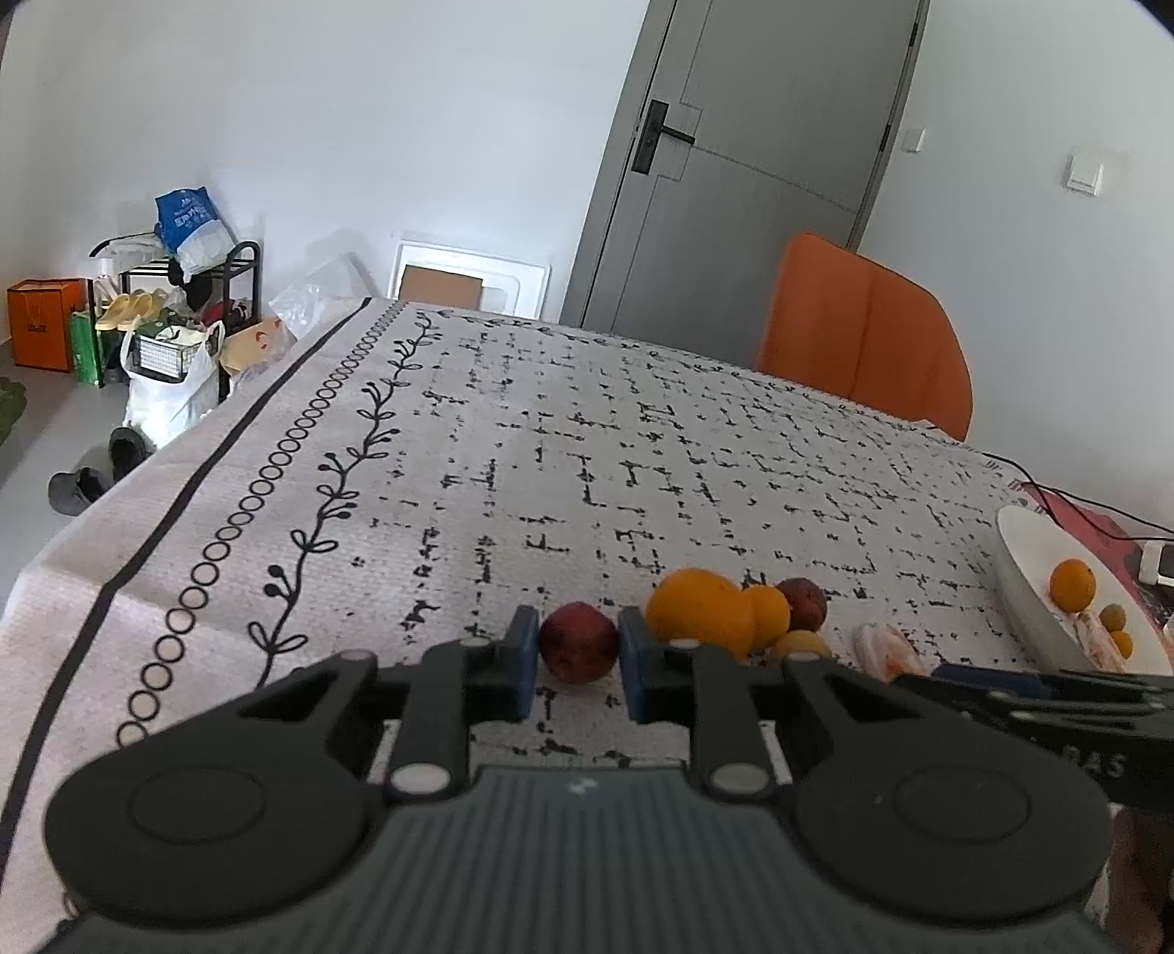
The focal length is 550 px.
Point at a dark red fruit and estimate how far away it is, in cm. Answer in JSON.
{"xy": [578, 641], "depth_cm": 13.6}
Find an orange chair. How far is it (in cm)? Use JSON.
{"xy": [866, 338], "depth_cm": 77.5}
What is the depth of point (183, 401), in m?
1.185
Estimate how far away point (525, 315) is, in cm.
161.8
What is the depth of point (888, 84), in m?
1.211
